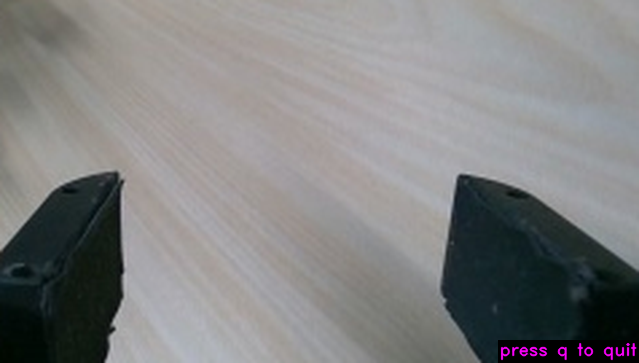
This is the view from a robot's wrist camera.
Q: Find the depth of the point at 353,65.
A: 20.1 cm.
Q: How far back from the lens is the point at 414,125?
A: 18.0 cm.
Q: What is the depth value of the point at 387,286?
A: 15.9 cm.
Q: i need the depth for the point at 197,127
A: 21.5 cm.
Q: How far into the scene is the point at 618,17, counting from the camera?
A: 17.3 cm.
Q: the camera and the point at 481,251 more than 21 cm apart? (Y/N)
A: N.
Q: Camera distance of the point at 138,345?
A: 17.8 cm.
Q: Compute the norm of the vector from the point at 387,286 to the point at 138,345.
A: 8.0 cm.
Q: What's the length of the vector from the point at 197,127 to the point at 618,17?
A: 13.6 cm.
